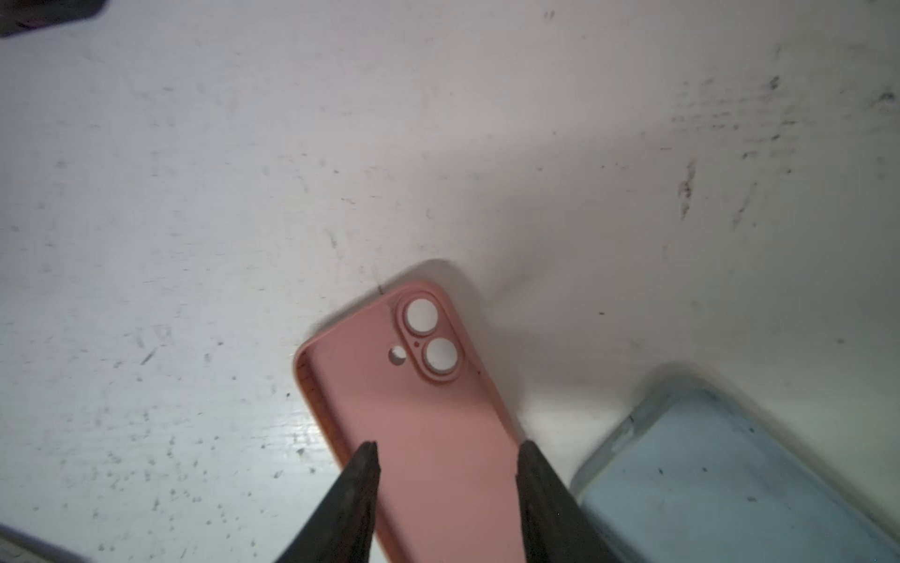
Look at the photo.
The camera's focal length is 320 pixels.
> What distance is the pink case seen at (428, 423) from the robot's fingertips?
About 4.6 cm straight-line.
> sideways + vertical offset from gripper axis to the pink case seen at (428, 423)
Move the gripper 0.8 cm to the left and 2.9 cm down.
